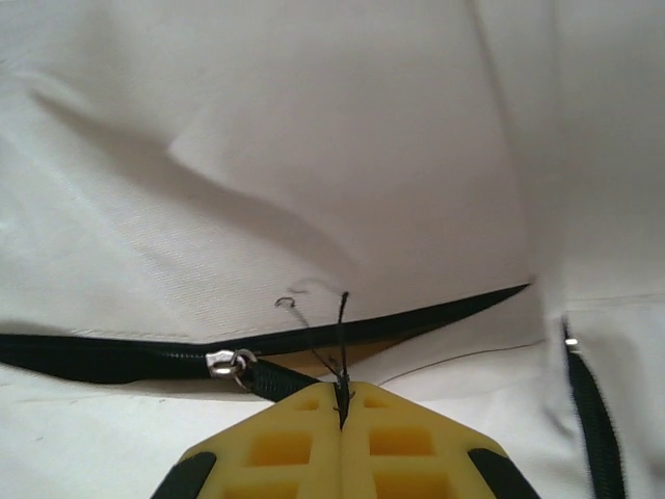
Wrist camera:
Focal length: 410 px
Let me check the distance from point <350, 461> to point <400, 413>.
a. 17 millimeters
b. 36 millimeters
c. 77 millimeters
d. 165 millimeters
a
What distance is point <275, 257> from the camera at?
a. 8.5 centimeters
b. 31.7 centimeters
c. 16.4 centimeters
c
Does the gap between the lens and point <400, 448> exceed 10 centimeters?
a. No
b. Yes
a
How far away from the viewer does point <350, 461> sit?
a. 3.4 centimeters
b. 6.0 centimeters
b
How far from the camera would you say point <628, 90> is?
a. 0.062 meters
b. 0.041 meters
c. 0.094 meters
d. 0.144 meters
d
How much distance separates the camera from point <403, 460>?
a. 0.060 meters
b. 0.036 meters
a
